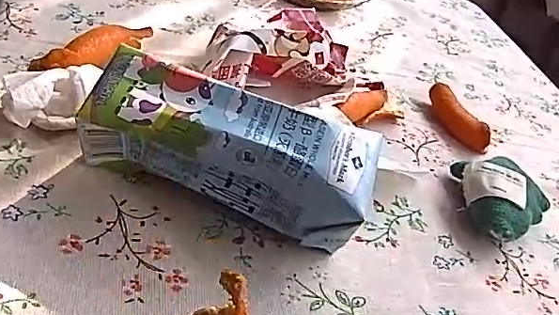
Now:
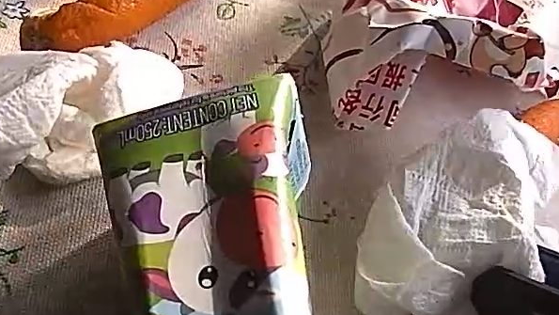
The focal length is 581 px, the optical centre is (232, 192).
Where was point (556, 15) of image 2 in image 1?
[393, 58]
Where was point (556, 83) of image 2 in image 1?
[371, 84]
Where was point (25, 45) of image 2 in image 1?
[31, 71]
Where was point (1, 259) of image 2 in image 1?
[22, 160]
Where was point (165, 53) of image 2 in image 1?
hidden
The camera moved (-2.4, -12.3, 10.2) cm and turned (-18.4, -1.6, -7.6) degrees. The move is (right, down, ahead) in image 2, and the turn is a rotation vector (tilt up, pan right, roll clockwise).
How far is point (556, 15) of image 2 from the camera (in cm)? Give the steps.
In image 1: (393, 58)
Lens distortion: too large to triangulate
Depth ≈ 28.6 cm
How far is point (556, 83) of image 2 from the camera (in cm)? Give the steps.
In image 1: (371, 84)
Lens distortion: too large to triangulate
Depth ≈ 22.7 cm
